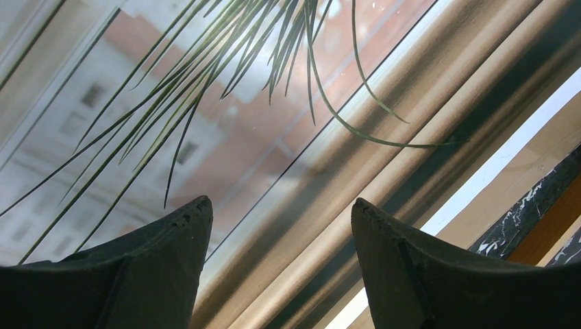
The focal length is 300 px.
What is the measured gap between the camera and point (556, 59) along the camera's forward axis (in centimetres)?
18.3

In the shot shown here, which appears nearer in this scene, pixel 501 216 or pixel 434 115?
pixel 434 115

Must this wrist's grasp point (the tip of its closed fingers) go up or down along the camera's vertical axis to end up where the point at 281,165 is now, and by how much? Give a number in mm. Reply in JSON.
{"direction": "up", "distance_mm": 19}

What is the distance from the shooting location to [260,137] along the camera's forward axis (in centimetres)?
14.5

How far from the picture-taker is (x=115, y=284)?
65 millimetres

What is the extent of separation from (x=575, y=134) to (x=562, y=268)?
10.11 inches

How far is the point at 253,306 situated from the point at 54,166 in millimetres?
136

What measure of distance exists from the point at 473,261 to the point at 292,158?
0.323 feet

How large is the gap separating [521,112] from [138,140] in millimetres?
230

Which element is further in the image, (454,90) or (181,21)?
(454,90)

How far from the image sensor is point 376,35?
0.467 ft

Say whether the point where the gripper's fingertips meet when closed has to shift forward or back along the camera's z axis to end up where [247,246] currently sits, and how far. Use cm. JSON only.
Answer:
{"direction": "forward", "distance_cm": 2.0}

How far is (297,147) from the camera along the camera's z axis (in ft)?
0.50

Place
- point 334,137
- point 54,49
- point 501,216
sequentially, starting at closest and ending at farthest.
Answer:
point 54,49 → point 334,137 → point 501,216

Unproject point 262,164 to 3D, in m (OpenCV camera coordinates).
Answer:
(-0.011, -0.002, 0.152)

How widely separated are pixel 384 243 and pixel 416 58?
0.343 feet

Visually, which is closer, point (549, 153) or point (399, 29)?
point (399, 29)

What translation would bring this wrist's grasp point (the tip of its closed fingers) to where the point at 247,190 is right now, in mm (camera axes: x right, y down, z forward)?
(-17, -6, 5)

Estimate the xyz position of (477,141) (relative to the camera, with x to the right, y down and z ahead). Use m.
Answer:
(0.126, -0.017, 0.192)

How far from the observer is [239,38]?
0.408 feet

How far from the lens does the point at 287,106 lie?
143mm

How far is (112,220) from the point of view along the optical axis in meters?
0.14

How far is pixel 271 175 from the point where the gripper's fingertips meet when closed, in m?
0.02

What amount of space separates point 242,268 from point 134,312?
0.343 feet

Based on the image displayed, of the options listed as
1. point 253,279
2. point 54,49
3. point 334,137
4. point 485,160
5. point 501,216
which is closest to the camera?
point 54,49

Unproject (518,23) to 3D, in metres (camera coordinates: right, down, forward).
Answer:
(0.131, -0.081, 0.165)

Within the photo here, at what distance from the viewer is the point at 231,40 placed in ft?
0.41
